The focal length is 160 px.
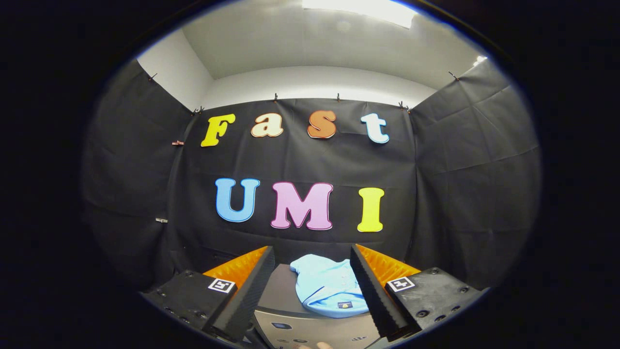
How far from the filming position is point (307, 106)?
3.527 ft

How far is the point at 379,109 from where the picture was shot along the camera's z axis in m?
1.025

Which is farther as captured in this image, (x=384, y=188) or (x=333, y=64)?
(x=333, y=64)

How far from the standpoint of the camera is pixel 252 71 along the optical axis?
1.787 meters

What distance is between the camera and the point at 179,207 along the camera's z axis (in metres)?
0.866

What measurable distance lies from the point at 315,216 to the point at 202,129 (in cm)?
124.1

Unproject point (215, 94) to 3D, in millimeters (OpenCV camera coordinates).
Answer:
(-1489, -1497, 1683)

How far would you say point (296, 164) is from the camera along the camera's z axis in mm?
950

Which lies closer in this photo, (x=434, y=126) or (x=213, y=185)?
(x=434, y=126)

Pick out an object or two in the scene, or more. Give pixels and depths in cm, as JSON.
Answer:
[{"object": "folded light-blue cotton shirt", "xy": [327, 286], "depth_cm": 31.9}, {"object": "grey washing machine", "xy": [283, 295], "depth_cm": 28.2}]

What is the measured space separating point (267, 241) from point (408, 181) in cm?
94.5

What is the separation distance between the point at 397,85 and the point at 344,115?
4.813 feet

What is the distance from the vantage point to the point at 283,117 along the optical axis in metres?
1.058

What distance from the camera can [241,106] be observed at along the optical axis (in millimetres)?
1114

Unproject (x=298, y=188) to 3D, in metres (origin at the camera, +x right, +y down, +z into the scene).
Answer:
(-0.096, 0.051, 0.906)

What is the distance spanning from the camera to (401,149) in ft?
3.024

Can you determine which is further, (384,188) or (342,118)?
(342,118)

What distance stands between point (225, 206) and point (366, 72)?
248.5cm
